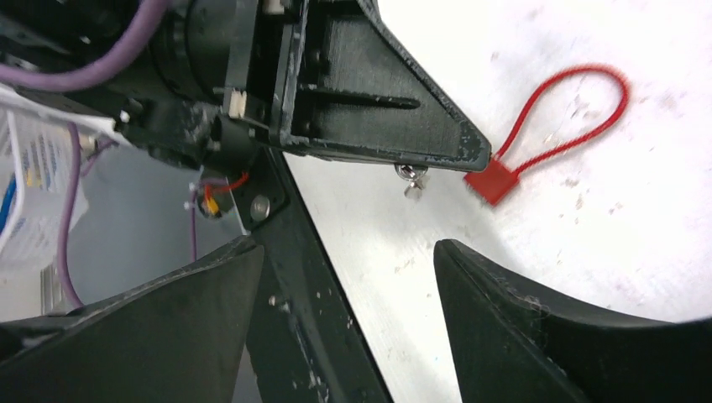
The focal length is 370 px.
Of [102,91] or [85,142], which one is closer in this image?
[102,91]

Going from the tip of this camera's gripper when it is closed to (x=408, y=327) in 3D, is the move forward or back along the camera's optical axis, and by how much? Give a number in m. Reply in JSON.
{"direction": "forward", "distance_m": 0.166}

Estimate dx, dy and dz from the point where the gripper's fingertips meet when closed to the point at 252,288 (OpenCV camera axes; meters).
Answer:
(-0.035, 0.015, -0.013)

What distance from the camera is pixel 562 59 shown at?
0.300 metres

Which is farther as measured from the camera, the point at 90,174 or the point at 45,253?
the point at 90,174

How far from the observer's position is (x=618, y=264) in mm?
250

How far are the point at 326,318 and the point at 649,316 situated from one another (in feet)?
0.838

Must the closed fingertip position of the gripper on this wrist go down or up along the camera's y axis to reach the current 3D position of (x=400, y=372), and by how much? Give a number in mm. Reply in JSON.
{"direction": "down", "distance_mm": 128}

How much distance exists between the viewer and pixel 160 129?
1.118 feet

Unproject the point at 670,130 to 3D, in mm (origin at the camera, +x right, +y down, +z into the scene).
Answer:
(222, -49, 252)

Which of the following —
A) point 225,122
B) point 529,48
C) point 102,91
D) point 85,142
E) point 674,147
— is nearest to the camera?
point 102,91

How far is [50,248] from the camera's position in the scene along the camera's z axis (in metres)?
0.634

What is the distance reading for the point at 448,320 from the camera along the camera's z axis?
0.432 feet

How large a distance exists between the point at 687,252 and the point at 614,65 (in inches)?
5.75

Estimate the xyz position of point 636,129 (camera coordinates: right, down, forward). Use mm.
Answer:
(206, -52, 262)

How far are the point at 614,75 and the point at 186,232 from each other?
1.658 ft

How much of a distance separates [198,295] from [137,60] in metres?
0.140

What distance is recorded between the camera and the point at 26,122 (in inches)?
23.74

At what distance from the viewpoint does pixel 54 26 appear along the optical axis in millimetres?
142

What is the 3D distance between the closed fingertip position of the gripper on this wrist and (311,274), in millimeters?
239

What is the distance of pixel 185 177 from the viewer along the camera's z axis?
20.91 inches

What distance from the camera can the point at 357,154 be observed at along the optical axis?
148mm

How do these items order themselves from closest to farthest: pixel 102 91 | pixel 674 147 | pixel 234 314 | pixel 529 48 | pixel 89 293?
pixel 234 314, pixel 102 91, pixel 674 147, pixel 529 48, pixel 89 293

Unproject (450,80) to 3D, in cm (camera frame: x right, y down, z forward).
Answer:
(9.3, -11.6, 34.9)

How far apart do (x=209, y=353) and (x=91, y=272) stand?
659 mm

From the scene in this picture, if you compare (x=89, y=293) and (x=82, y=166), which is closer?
(x=89, y=293)

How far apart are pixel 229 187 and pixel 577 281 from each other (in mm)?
375
